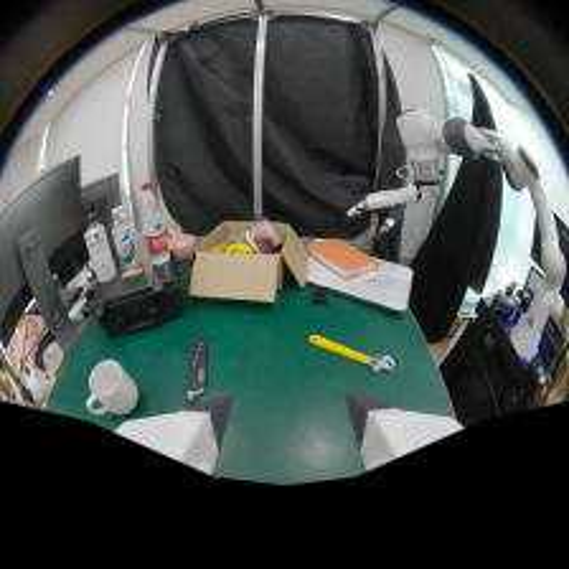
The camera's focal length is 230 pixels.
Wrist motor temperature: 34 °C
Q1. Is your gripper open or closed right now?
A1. Your gripper is open, with a clear gap between its two fingers.

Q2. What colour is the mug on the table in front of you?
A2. White

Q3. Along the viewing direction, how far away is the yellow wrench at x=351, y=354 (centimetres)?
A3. In camera coordinates, the yellow wrench at x=351, y=354 has a depth of 44.4 cm.

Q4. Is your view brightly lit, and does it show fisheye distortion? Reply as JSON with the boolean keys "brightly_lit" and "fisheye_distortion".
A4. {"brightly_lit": true, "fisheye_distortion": true}

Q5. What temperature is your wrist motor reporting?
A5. Your wrist motor is reporting 34 °C.

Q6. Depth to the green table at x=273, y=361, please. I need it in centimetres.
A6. From where the picture was taken, the green table at x=273, y=361 is about 44.4 cm away.

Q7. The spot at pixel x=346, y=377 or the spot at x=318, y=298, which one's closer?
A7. Out of the spot at x=318, y=298 and the spot at pixel x=346, y=377, closest to the camera is the spot at pixel x=346, y=377.

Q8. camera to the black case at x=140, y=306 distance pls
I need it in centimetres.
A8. From the look of it, the black case at x=140, y=306 is 45.4 cm from the camera.

